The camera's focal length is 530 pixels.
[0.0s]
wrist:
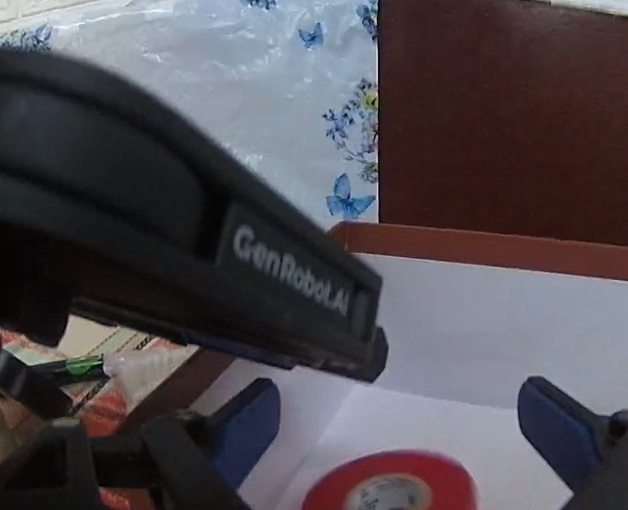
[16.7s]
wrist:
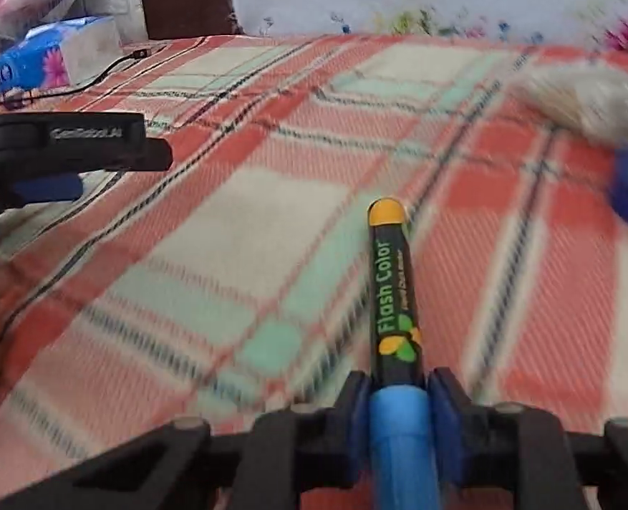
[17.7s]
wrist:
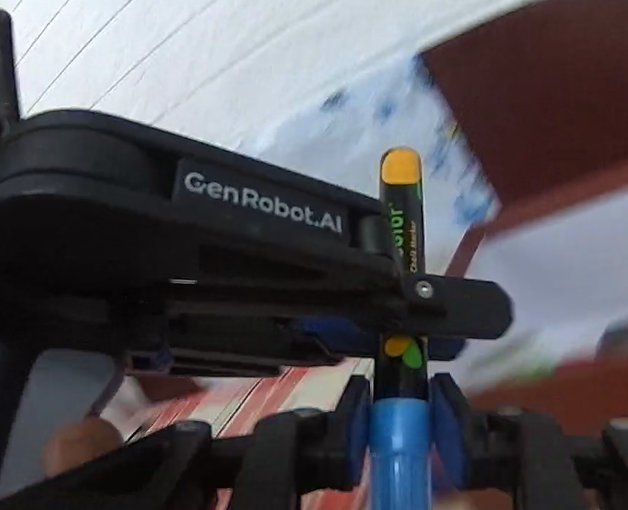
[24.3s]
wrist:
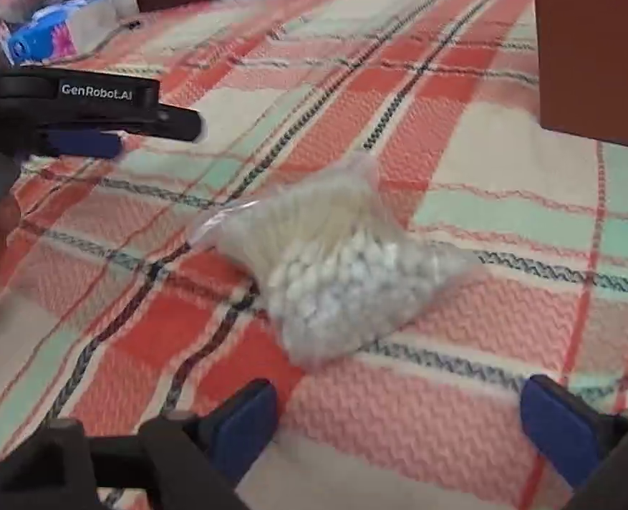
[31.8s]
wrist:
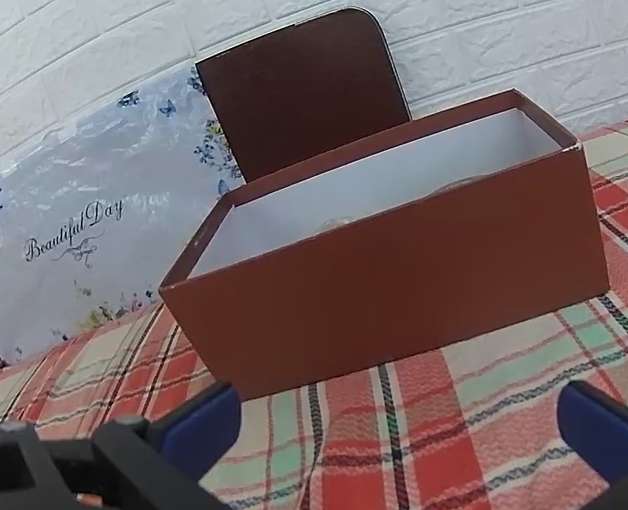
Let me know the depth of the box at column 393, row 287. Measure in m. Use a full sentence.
Seen from the camera, the box at column 393, row 287 lies at a depth of 0.320 m.
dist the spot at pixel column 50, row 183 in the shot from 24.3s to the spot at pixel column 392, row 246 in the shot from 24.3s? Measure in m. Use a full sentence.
Going straight from the spot at pixel column 50, row 183 in the shot from 24.3s to the spot at pixel column 392, row 246 in the shot from 24.3s covers 0.274 m.
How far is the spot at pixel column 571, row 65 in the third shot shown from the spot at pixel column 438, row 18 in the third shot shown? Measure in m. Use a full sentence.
Measured in 3D, the distance from the spot at pixel column 571, row 65 in the third shot shown to the spot at pixel column 438, row 18 in the third shot shown is 0.129 m.
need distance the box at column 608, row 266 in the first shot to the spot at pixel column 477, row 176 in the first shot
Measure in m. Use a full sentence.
distance from the box at column 608, row 266 in the first shot to the spot at pixel column 477, row 176 in the first shot is roughly 0.158 m
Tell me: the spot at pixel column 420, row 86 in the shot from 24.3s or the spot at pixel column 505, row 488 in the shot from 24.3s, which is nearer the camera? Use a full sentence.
Between the spot at pixel column 420, row 86 in the shot from 24.3s and the spot at pixel column 505, row 488 in the shot from 24.3s, the one that comes first in depth is the spot at pixel column 505, row 488 in the shot from 24.3s.
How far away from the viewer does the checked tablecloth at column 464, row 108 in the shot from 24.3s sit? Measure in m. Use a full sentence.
The depth at the checked tablecloth at column 464, row 108 in the shot from 24.3s is 0.282 m.
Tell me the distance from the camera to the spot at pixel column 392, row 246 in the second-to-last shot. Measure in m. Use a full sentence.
Along the camera's viewing axis, the spot at pixel column 392, row 246 in the second-to-last shot is 0.176 m out.
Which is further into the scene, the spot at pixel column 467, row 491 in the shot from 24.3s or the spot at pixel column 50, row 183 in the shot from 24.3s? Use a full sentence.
For the spot at pixel column 467, row 491 in the shot from 24.3s versus the spot at pixel column 50, row 183 in the shot from 24.3s, the deeper object is the spot at pixel column 50, row 183 in the shot from 24.3s.
